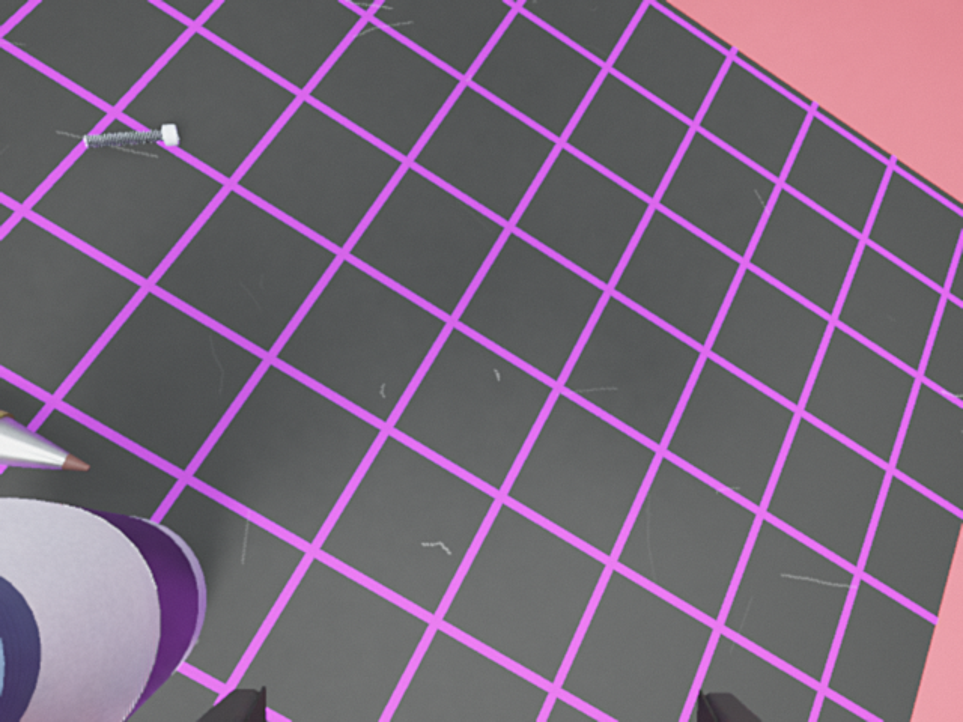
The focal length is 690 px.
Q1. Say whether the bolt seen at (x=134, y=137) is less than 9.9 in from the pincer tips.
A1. yep

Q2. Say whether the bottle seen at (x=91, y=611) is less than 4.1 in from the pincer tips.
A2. yep

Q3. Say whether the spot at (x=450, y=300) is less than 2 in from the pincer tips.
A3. nope

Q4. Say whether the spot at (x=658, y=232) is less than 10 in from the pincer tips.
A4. yep

